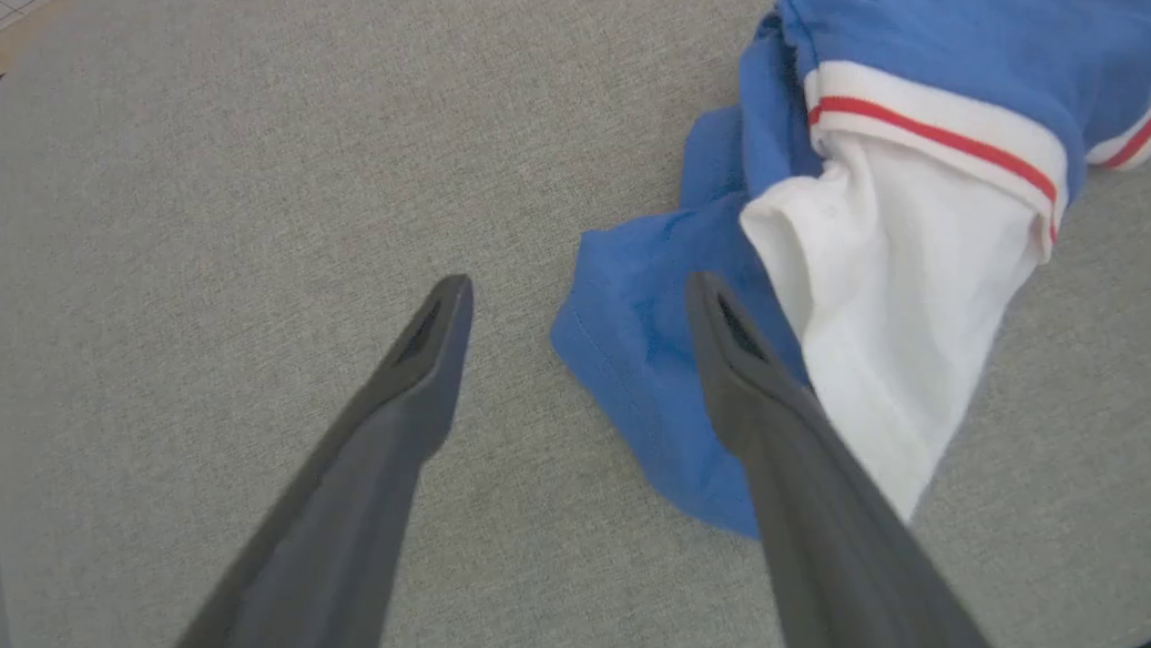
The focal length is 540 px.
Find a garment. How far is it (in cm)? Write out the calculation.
Pixel: (1006, 53)
Edge pixels: (765, 18), (1050, 255)
Apparent size = sqrt((1050 - 765)^2 + (255 - 18)^2) = 371 px
True size ≈ 10.9 cm
Distance from the camera = focal length * true size / apparent size = 540 * 10.9 / 371 = 15.9 cm
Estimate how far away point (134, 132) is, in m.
0.253
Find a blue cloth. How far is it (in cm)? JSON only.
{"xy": [1045, 12], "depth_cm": 15.7}
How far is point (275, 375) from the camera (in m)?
0.211
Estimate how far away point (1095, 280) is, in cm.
17.5
